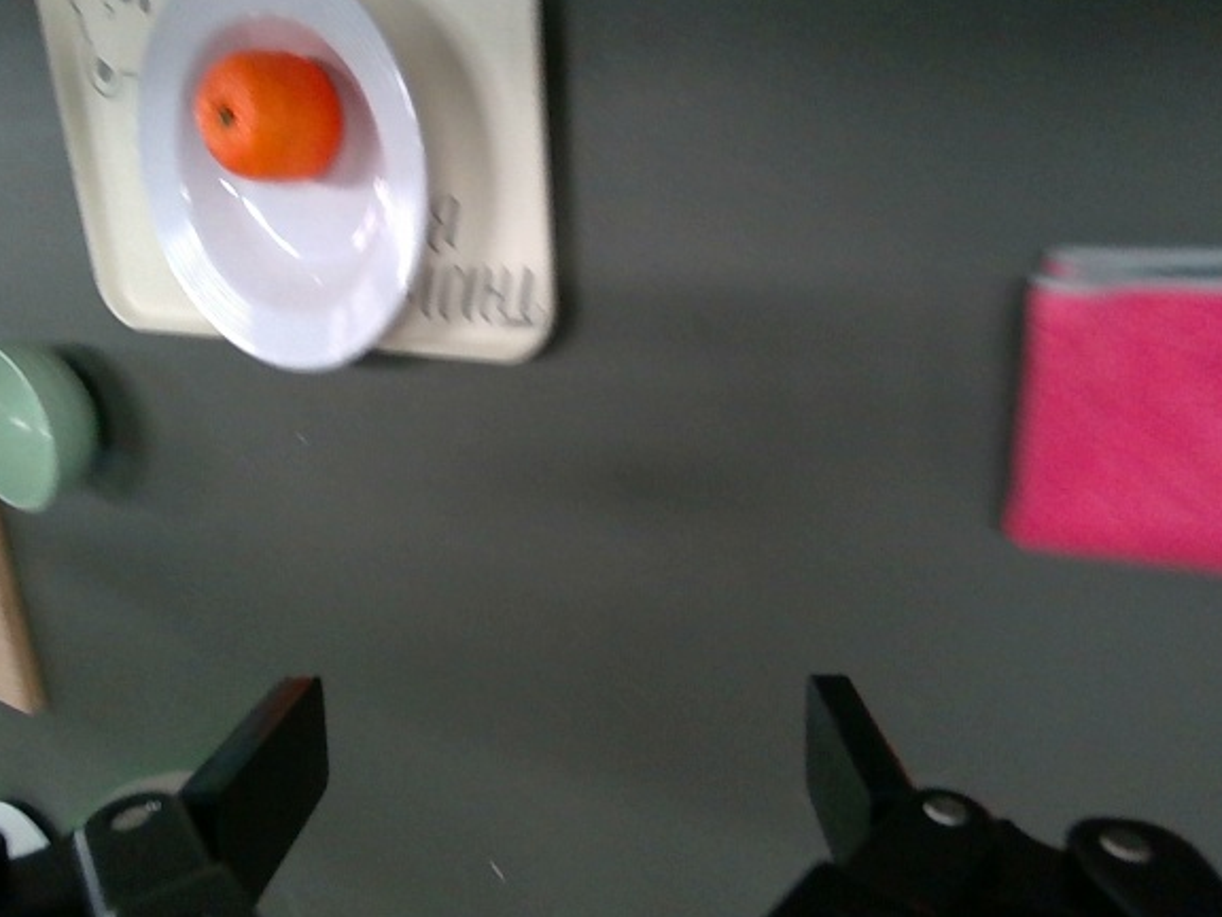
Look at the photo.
I want the one farther from the camera, the orange seen at (x=266, y=113) or the plate seen at (x=321, y=274).
Answer: Probably the plate.
How far should the jaws open to grab the orange seen at (x=266, y=113)? A rough figure will do.
Answer: About 75 millimetres, judging by the image.
Give the 3D distance separating the orange seen at (x=266, y=113) and the plate seen at (x=321, y=274). A rough figure will do.
Answer: ~103 millimetres
